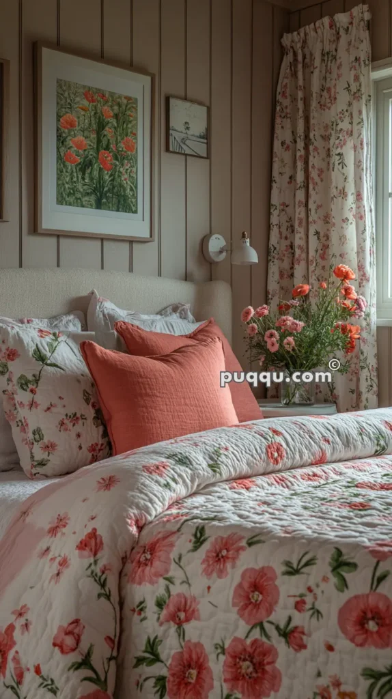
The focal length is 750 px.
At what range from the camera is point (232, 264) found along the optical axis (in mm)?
3484

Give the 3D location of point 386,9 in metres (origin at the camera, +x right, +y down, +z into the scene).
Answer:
(0.83, -1.48, 3.25)

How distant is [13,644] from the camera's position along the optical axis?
1.26 m

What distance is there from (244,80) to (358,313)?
130cm

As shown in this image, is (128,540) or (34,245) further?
(34,245)

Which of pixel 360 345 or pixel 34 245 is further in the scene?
pixel 360 345

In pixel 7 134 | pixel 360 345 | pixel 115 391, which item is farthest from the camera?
pixel 360 345

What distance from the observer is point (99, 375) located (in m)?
2.05

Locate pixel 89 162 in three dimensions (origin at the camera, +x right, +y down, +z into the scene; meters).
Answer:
(-0.41, -0.72, 2.90)

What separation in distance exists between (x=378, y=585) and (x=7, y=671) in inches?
25.5

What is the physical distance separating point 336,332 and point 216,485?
5.35 feet

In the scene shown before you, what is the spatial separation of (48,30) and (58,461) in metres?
1.70

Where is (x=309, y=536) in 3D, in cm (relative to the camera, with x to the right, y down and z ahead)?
(17, 28, 113)

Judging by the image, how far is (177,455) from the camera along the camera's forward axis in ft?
4.83

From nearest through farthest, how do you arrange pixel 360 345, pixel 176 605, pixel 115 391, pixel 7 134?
pixel 176 605 → pixel 115 391 → pixel 7 134 → pixel 360 345

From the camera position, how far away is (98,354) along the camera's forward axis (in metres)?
2.07

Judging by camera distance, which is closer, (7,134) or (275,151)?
(7,134)

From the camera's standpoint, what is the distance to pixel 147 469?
1.38 m

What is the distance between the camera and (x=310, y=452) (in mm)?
1731

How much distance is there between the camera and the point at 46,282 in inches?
104

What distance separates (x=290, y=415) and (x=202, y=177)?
46.3 inches

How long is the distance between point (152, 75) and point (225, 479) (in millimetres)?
2133

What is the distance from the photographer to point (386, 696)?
949 millimetres
